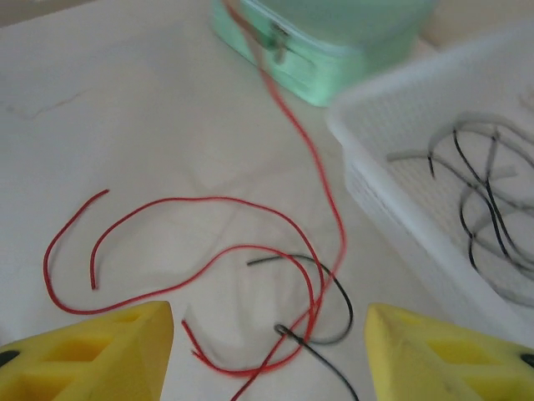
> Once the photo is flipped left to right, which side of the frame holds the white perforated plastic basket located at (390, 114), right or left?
Left
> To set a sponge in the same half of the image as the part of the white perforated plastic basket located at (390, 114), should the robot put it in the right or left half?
Right
